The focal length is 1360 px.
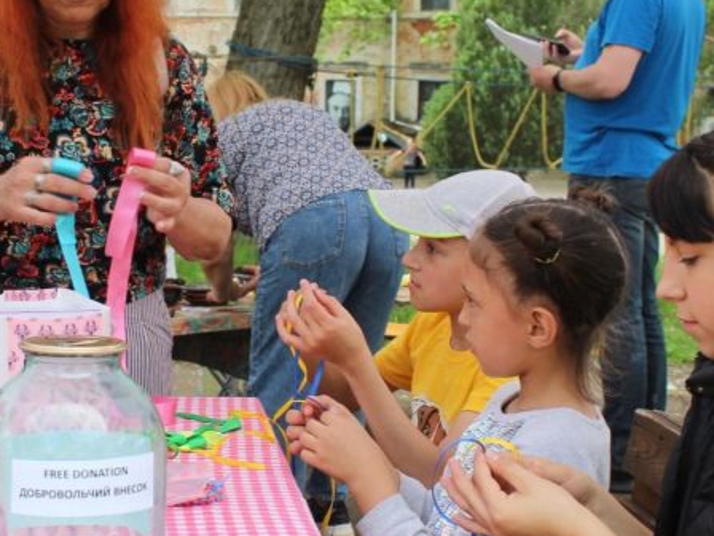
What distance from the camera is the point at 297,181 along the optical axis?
4183 mm

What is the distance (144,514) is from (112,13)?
56.7 inches

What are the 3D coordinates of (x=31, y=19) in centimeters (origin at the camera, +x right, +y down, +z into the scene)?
(-62, -47, 255)

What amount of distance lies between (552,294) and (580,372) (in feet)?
0.45

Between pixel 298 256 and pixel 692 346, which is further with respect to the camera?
pixel 692 346

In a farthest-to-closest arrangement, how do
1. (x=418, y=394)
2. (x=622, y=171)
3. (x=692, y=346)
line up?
(x=692, y=346)
(x=622, y=171)
(x=418, y=394)

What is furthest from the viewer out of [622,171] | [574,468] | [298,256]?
[622,171]

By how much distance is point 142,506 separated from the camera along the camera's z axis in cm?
142

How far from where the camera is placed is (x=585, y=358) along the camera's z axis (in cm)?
220

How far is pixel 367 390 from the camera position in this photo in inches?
95.3

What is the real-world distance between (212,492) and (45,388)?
23.3 inches

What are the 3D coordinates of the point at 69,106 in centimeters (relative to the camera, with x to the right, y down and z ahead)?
(-55, -31, 259)

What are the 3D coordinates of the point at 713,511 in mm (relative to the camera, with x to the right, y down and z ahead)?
(434, 299, 1712)

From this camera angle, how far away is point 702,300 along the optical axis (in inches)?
70.1

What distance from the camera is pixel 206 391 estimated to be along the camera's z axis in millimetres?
7093

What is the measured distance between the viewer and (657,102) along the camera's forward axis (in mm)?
5014

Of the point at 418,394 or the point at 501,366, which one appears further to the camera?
the point at 418,394

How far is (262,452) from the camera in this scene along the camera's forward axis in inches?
90.3

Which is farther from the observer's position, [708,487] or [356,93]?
[356,93]

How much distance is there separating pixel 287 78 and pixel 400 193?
4425mm

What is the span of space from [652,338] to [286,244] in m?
1.52

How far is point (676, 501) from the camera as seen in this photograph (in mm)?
1872

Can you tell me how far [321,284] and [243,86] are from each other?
87 centimetres
